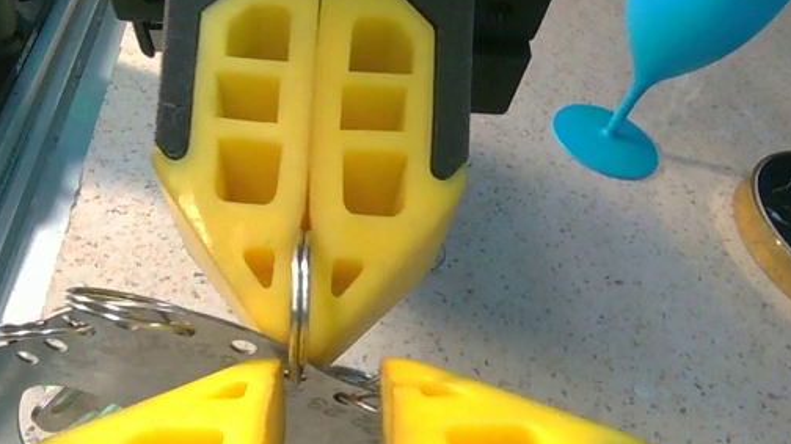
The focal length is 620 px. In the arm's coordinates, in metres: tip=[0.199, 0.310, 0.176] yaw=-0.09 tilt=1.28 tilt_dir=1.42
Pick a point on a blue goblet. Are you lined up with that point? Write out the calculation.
Blue goblet: at (697, 14)
Going straight down, the gripper lands at: (331, 389)
Gap right in the image ≈ 0.206 m
Gap up in the image ≈ 0.241 m
Image right, in the arm's axes = (cos(yaw), sin(yaw)) = (cos(-0.09), sin(-0.09)) = (0.996, -0.090)
Image up, in the arm's axes = (-sin(yaw), cos(yaw)) = (0.090, 0.996)
Move = gap right × image right + gap up × image up = 0.206 × (0.996, -0.090) + 0.241 × (0.090, 0.996) = (0.227, 0.221) m
Goal = tip + move = (0.199, 0.310) + (0.227, 0.221) = (0.426, 0.531) m
Length of the move = √(0.227² + 0.221²) = 0.317 m
Lined up (within 0.02 m)? 0.317 ≥ 0.02, so no
